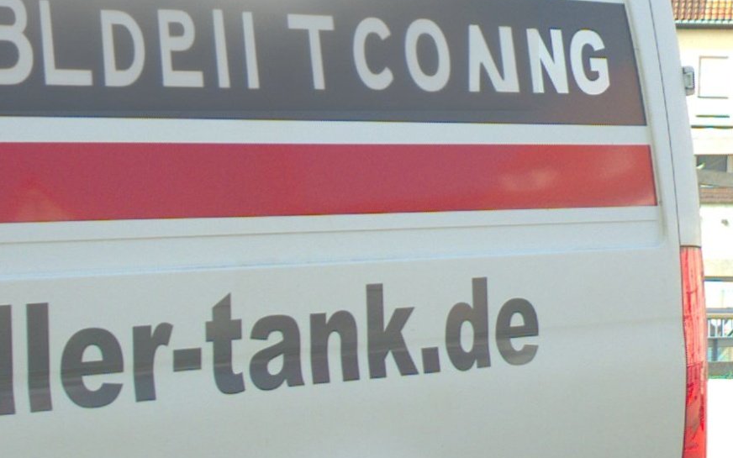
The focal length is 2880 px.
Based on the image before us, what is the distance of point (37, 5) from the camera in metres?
5.20

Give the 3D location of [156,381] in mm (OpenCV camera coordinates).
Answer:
(-383, 277, 5273)

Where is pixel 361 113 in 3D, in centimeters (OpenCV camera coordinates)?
(-1, -23, 588)

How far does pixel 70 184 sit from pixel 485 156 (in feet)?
4.23

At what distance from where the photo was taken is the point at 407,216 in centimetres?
596

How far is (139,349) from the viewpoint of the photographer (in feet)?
17.5

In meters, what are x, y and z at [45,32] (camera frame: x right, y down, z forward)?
(-0.58, -0.35, 5.23)

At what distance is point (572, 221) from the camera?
6.37m

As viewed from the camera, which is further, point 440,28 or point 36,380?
point 440,28

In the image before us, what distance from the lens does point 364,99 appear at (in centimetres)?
592

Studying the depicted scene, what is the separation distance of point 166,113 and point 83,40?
0.24 meters

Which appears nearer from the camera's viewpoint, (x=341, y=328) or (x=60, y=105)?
(x=60, y=105)

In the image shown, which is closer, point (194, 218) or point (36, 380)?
point (36, 380)

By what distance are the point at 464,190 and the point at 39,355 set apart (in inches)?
51.8

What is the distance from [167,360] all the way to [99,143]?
42 cm

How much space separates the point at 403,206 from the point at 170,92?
684 mm

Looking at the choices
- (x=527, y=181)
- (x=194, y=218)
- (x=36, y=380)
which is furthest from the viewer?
(x=527, y=181)

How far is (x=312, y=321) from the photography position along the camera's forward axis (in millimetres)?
5699

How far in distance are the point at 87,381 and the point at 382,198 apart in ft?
3.19

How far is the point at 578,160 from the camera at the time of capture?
21.3ft

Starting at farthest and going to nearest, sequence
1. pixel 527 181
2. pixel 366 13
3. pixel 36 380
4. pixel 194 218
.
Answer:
pixel 527 181 → pixel 366 13 → pixel 194 218 → pixel 36 380

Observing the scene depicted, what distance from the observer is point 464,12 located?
625 centimetres

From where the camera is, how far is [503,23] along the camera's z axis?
6.32 m
